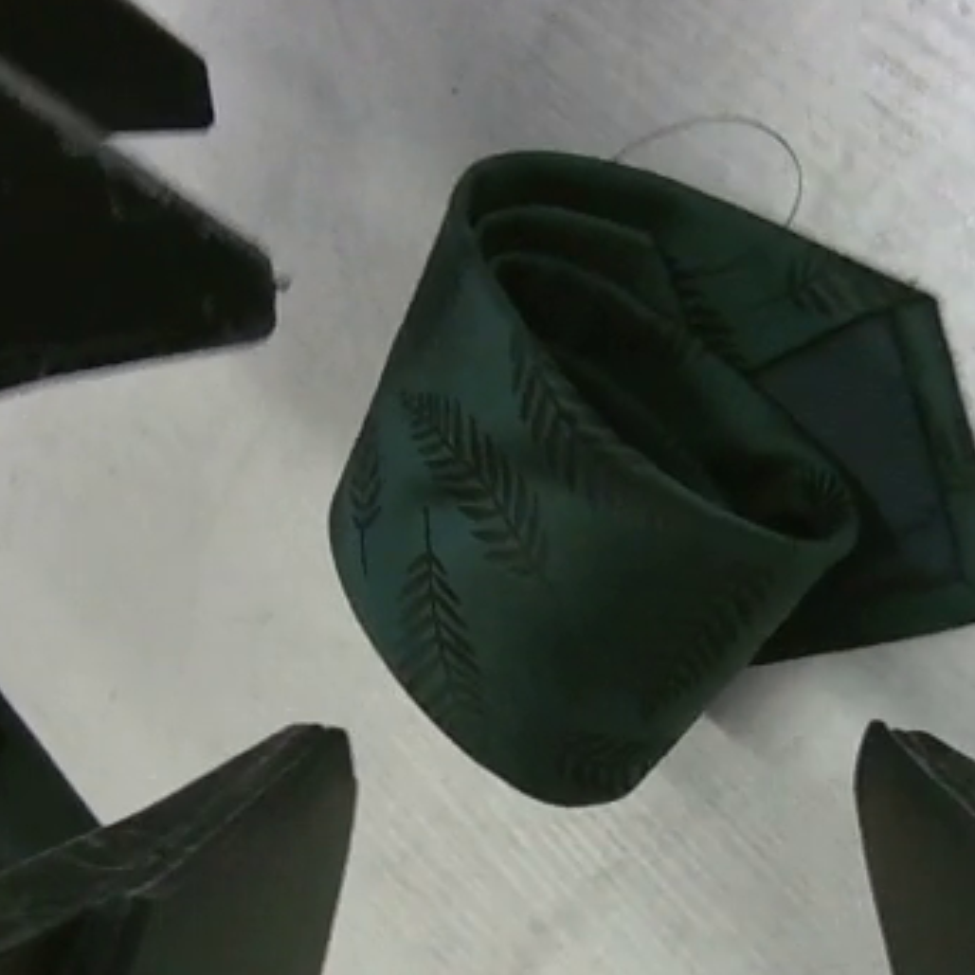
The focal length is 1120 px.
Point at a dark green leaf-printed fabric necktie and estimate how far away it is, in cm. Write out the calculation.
Location: (771, 496)
Endpoints: (342, 577), (930, 298)
Span in the image = sqrt((930 - 342)^2 + (577 - 298)^2) = 651 px
Real span: about 11.3 cm
Depth = focal length * real span / span in the image = 1120 * 11.3 / 651 = 19.4 cm
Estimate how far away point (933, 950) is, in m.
0.118
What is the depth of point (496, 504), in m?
0.172
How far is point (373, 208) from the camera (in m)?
0.249
